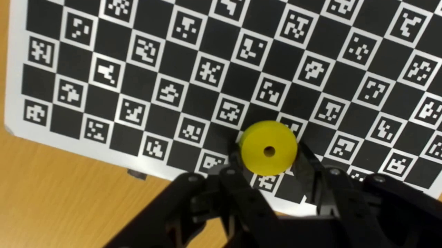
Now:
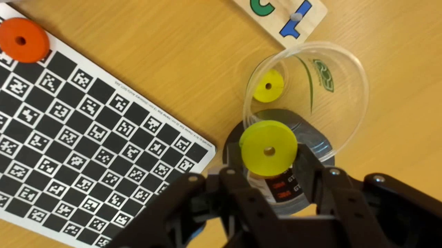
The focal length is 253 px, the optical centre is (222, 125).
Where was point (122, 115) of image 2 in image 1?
out of view
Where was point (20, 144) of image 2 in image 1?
[225, 63]
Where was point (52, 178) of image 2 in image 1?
[279, 113]
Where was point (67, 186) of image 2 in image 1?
[304, 122]
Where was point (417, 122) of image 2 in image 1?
out of view
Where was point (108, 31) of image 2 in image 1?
out of view
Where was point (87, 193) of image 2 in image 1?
[336, 128]
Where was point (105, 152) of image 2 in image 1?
[360, 39]
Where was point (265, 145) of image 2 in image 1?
moved
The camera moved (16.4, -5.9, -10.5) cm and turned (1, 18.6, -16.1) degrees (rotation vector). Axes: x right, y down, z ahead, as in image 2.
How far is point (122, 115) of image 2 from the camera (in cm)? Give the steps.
In image 1: out of view, so can't triangulate
Depth ≈ 26.3 cm
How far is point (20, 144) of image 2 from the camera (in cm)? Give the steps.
In image 1: (225, 63)
Lens distortion: small
Corrected for the turn = (225, 63) rotated by (-1, -18.6, 16.1) degrees = (159, 57)
Shift in x = 159 - 20 = 139 px
Pixels from centre = 159 - 222 = -63 px
Depth = (focal length * move right - pixels from centre * move ahead) / shift = (253 * 16.4 - (-63) * (-10.5)) / 139 = (4149.2 - 661.5) / 139 = 3487.7 / 139 = 25.1 cm
